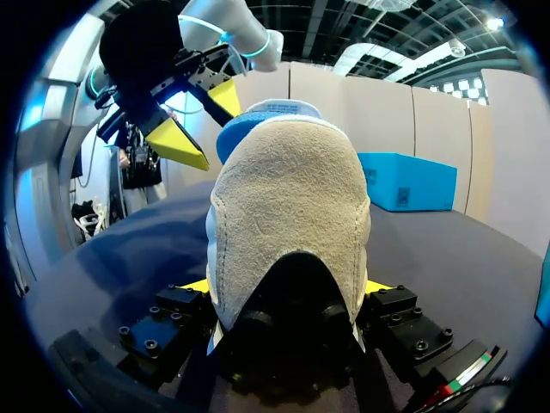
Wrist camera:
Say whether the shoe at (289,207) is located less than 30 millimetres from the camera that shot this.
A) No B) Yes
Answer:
A) No
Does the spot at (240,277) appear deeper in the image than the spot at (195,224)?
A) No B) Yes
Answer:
A) No
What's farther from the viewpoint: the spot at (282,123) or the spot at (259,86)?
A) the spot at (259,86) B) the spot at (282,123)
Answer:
A) the spot at (259,86)
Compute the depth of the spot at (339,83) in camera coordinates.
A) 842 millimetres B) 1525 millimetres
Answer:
B) 1525 millimetres
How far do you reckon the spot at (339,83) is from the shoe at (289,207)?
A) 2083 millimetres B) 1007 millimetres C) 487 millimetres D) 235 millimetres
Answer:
A) 2083 millimetres
